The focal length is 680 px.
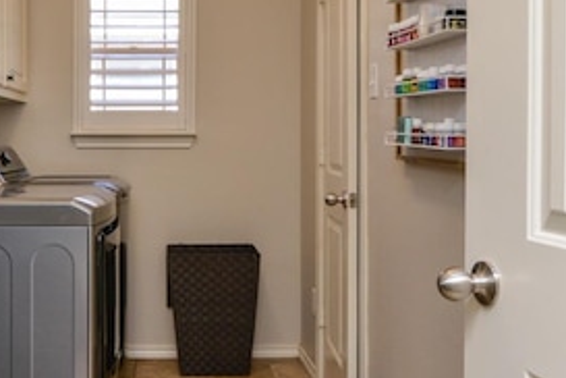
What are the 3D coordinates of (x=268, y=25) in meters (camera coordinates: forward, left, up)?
(3.70, 0.09, 0.88)

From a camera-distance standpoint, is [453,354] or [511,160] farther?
[453,354]

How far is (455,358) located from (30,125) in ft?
8.49

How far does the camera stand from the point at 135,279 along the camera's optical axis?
11.8 ft

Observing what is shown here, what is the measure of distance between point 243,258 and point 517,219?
259cm

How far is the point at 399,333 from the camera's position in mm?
2130

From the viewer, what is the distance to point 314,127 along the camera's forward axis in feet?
11.0

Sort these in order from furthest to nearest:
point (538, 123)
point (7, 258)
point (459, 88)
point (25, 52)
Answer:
point (25, 52), point (7, 258), point (459, 88), point (538, 123)

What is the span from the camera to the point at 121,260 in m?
2.99

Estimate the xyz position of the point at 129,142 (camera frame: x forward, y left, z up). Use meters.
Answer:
(3.57, 0.83, 0.25)

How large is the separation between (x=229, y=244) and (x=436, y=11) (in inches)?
84.5

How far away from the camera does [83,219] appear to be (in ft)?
6.45

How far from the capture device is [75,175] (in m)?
3.50

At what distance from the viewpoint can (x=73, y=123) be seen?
11.5ft

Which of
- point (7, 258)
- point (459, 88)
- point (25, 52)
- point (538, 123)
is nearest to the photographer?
point (538, 123)

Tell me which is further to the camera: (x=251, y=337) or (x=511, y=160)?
(x=251, y=337)

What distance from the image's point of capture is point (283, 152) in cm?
374

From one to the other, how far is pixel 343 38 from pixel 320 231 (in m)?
0.93

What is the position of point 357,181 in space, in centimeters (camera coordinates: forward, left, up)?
(259, -26, 3)

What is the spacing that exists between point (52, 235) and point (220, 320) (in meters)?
1.59

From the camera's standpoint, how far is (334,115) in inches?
116

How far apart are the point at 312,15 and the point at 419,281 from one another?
1846 millimetres

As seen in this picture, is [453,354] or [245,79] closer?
[453,354]
